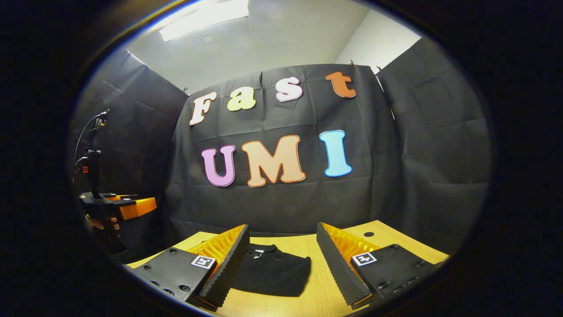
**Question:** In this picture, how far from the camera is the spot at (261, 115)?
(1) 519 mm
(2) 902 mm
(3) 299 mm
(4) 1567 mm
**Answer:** (2)

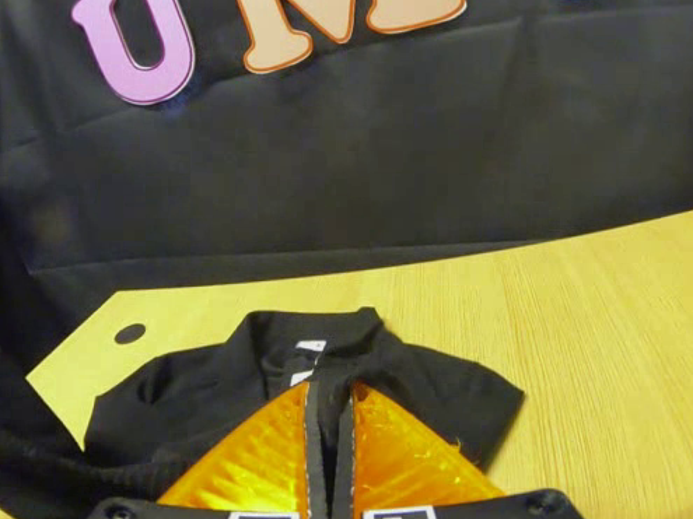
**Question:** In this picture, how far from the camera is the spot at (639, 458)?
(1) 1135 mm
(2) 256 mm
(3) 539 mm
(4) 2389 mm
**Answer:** (2)

